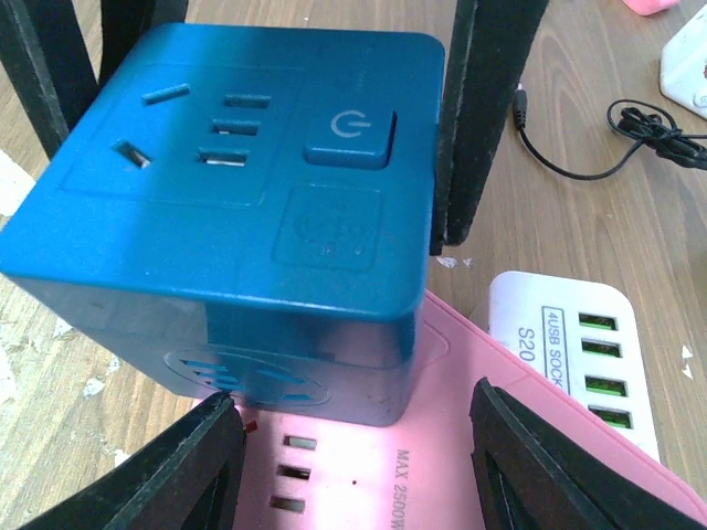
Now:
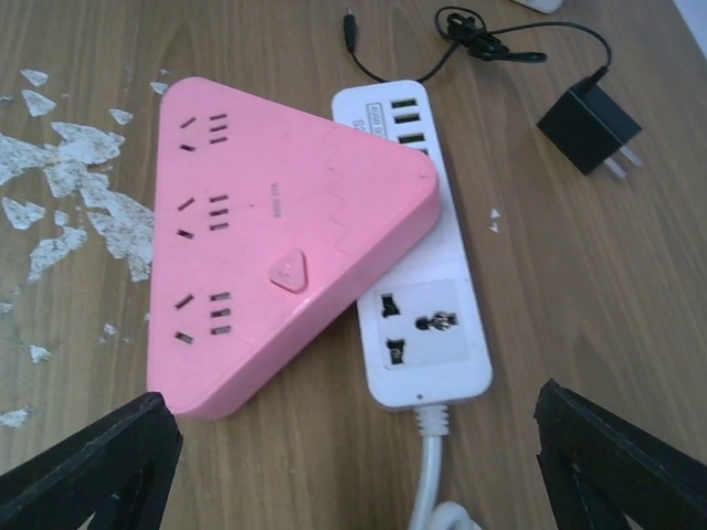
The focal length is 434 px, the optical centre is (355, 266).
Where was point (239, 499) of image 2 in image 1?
out of view
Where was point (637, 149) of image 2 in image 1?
out of view
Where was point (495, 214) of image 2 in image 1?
[686, 354]
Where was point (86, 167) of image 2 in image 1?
hidden
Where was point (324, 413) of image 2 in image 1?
out of view
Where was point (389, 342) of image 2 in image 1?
out of view
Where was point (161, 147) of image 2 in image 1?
hidden
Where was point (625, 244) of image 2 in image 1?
out of view
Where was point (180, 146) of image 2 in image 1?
hidden
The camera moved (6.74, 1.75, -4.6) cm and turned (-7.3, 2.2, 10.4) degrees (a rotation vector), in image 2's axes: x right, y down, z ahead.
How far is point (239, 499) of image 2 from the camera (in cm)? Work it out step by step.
In image 1: out of view, so can't triangulate
Estimated depth ≈ 16.8 cm
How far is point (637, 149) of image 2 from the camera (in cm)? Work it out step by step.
In image 1: out of view, so can't triangulate
Estimated depth ≈ 30.9 cm
